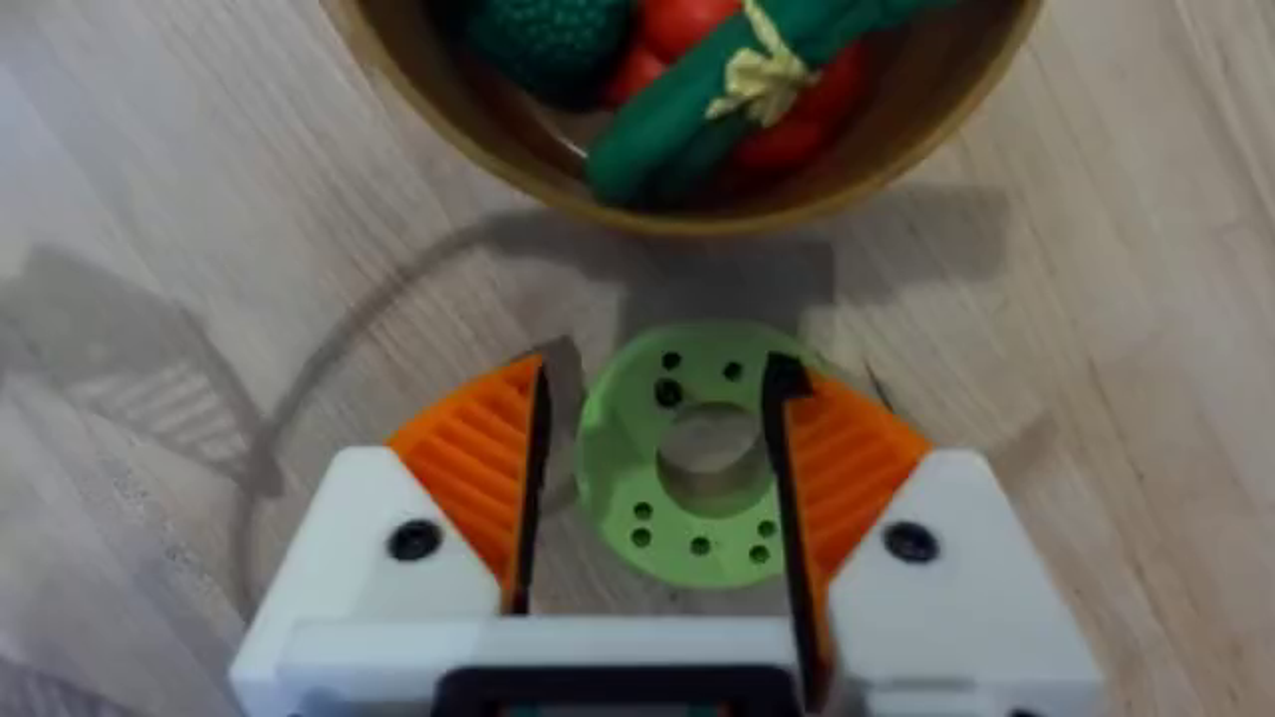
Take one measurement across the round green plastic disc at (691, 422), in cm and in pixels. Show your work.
Real size ≈ 8.3 cm
Edge pixels: (667, 582), (706, 324)
Size in pixels = √((706 - 667)² + (582 - 324)²) = 261 px
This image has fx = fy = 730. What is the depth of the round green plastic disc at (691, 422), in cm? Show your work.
Distance from the camera = focal length × real size / size in pixels = 730 × 8.3 / 261 = 23.2 cm
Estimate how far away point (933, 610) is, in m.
0.13
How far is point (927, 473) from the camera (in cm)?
15.9
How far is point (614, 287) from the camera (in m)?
0.24
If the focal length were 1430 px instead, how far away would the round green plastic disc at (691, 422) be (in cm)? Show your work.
Distance from the camera = focal length × real size / size in pixels = 1430 × 8.3 / 261 = 45.5 cm
